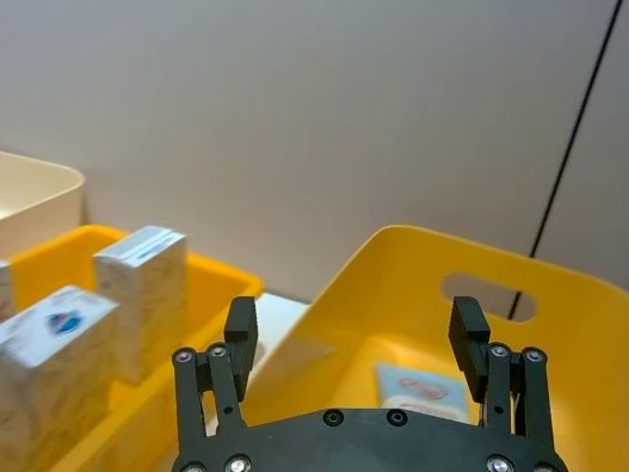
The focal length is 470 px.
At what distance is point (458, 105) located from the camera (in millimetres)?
384

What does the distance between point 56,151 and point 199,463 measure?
50.1 centimetres

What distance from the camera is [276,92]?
0.422 metres

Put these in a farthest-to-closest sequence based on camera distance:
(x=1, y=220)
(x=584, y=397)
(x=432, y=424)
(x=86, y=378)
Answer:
(x=1, y=220) → (x=584, y=397) → (x=86, y=378) → (x=432, y=424)

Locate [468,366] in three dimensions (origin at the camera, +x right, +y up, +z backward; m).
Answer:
(0.050, -0.042, -0.151)

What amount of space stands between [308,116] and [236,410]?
12.95 inches

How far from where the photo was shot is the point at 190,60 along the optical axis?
0.433 meters

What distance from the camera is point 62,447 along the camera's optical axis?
26.3 centimetres

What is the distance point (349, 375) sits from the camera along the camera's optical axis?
395 mm

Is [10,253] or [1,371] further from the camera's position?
[10,253]

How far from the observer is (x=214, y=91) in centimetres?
43.8

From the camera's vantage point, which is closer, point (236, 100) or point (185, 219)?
point (236, 100)

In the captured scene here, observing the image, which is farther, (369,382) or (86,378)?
(369,382)

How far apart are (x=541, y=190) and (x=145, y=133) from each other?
38.0cm

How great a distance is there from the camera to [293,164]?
443 millimetres

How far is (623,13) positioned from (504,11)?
0.084 meters

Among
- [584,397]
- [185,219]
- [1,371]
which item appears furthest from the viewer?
[185,219]

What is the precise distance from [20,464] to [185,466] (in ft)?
0.618

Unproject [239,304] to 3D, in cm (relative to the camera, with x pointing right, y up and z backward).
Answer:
(-2.6, -2.3, -16.4)

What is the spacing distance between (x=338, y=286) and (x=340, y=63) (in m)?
0.199

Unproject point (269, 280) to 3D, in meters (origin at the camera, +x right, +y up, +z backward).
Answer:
(-0.047, -0.046, -0.500)

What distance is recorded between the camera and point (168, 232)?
0.355 metres

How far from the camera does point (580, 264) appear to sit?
402mm
